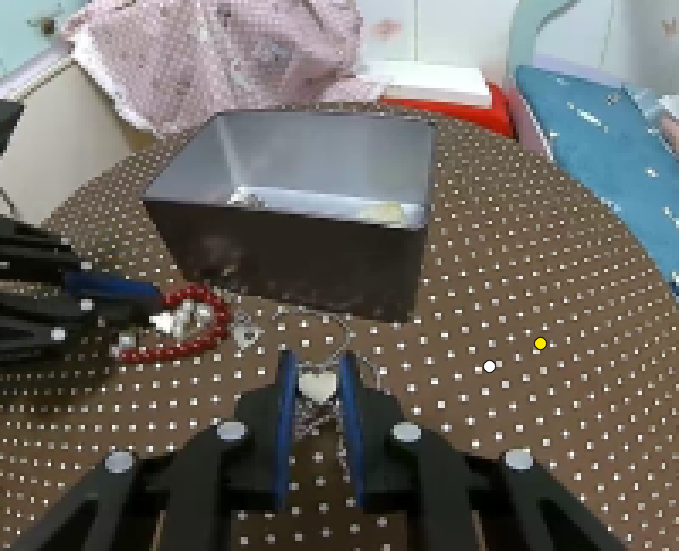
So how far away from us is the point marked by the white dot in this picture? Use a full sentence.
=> The z-distance from the camera to the point marked by the white dot is 17 centimetres.
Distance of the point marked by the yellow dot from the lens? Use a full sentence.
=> From the lens, the point marked by the yellow dot is about 17 centimetres away.
